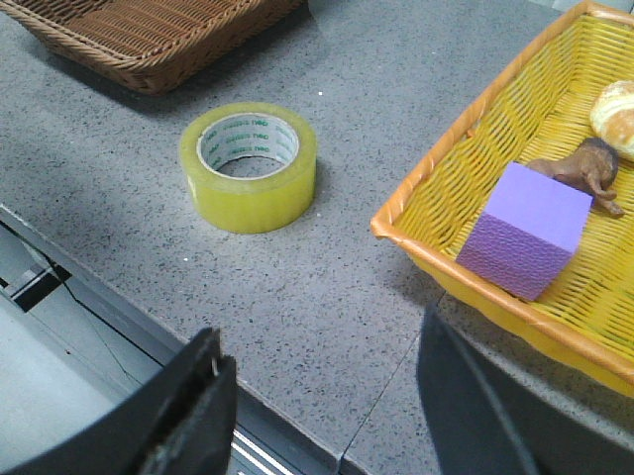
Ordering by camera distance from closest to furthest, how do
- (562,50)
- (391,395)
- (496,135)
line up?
(391,395), (496,135), (562,50)

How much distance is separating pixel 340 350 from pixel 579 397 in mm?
156

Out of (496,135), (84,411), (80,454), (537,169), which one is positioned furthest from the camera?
(84,411)

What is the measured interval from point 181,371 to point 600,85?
549 mm

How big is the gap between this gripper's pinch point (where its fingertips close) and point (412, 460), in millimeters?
213

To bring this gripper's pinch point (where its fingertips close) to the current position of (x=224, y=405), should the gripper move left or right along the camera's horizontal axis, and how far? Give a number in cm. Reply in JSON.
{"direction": "left", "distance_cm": 2.2}

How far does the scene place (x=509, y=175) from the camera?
0.339 meters

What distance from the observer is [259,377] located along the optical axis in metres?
0.321

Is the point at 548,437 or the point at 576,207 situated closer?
the point at 548,437

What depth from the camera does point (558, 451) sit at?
2.51 inches

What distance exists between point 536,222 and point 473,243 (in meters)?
0.042

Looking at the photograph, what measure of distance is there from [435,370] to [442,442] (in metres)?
0.014

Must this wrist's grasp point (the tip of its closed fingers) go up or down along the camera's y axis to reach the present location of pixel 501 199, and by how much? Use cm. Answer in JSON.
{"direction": "up", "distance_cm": 4.9}

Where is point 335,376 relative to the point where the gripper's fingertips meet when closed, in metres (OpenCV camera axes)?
(0.011, 0.068, 0.206)

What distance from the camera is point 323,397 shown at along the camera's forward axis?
12.35 inches

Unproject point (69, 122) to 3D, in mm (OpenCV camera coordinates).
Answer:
(-237, -101, 477)

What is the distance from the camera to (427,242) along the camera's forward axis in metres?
0.354

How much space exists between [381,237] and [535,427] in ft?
0.774

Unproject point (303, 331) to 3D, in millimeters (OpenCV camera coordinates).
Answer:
(-7, 74, 343)

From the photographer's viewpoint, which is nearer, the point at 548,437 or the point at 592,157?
the point at 548,437

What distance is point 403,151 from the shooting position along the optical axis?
0.465 metres

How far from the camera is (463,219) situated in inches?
15.20

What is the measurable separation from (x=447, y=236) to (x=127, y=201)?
265 millimetres

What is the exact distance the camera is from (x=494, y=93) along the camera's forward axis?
1.390 ft

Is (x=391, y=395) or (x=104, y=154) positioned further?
(x=104, y=154)

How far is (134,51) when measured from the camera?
53.0 cm

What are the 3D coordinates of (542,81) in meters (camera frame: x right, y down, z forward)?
(0.217, -0.137, 0.467)
